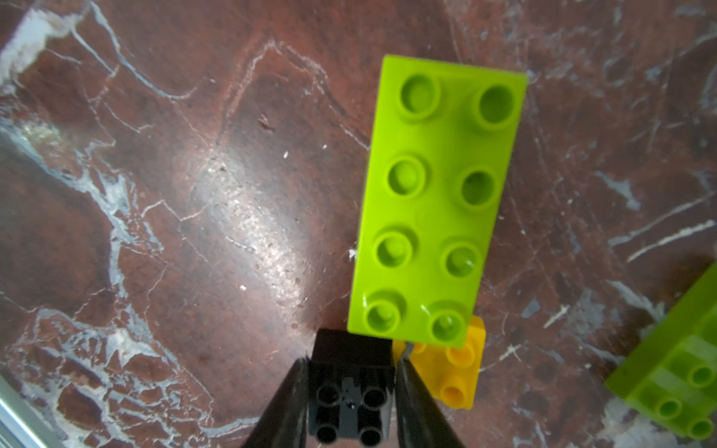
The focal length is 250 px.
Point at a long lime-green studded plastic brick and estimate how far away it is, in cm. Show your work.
Position in the image: (446, 108)
Edge pixels: (364, 193), (496, 212)
Apparent span = sqrt((496 - 364)**2 + (212 - 193)**2) = 133 px
Physical span ~ 3.1 cm
Depth = focal length * physical span / apparent span = 250 * 3.1 / 133 = 5.8 cm
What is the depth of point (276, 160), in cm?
9.8
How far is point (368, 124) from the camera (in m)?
0.09
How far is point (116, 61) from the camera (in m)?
0.09
